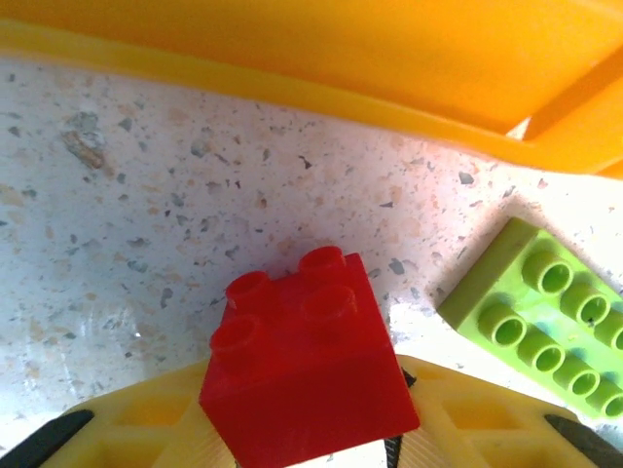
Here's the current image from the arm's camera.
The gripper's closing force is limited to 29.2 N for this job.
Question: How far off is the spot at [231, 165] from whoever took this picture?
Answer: Looks like 7.8 cm.

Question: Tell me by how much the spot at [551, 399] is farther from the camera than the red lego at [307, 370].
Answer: The spot at [551, 399] is farther by 5.9 cm.

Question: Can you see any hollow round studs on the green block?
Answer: Yes, the green block has hollow round studs on it.

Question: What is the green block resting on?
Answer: The speckled pale surface

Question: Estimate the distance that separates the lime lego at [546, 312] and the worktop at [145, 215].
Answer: It's about 9.7 cm.

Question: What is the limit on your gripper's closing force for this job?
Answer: The closing force is limited to 29.2 N.

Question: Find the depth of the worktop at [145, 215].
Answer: Roughly 7.8 cm from the viewpoint.

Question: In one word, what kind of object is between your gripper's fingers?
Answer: Brick

